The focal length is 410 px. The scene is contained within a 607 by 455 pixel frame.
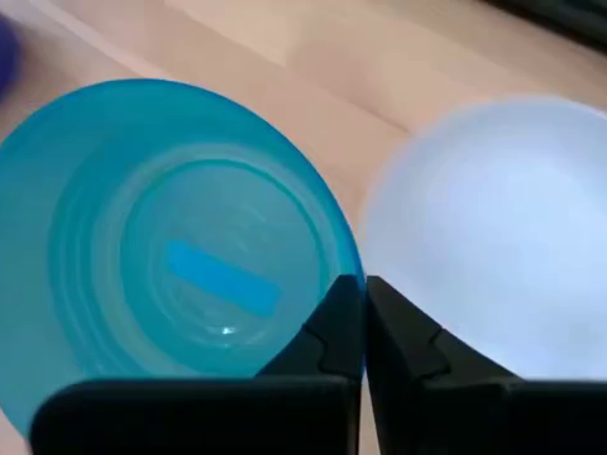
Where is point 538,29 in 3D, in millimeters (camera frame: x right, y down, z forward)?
(147, -124, 248)

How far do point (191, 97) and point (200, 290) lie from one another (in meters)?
0.062

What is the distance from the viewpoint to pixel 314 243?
131 mm

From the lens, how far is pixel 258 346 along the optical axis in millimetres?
136

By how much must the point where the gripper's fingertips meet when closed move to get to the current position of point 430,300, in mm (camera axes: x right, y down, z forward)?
(56, 23, 120)

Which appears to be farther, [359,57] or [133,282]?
[359,57]

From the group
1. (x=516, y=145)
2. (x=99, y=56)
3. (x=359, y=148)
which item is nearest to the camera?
(x=516, y=145)

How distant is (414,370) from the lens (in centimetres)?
6.1

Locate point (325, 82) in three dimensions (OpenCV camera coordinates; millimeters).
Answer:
(15, -100, 282)

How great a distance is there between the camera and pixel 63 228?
14.2 centimetres

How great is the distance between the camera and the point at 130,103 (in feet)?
0.428

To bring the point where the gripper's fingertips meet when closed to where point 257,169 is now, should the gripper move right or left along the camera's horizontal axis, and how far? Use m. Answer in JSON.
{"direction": "left", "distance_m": 0.031}

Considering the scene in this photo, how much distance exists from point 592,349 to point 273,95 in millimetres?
248

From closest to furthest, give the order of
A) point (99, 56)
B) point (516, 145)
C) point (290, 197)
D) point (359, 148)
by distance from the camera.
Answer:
point (290, 197)
point (516, 145)
point (359, 148)
point (99, 56)

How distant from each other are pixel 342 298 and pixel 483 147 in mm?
174

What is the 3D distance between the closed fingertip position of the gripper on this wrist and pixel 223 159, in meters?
0.064

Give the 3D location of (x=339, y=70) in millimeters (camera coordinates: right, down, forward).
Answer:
(25, -108, 280)

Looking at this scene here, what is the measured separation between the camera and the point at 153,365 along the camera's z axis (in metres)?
0.141

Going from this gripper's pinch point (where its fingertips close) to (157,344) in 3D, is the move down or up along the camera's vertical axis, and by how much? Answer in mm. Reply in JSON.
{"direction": "down", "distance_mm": 21}

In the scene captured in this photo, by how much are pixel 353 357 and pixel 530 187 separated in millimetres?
209

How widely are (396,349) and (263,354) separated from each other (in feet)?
0.245

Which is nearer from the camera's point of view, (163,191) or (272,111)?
(163,191)

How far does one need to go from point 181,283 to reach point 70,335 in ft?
0.134

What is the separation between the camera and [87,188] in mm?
140

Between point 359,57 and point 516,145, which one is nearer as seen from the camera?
point 516,145

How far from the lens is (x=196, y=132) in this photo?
13.3 cm

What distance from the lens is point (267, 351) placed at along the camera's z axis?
135mm
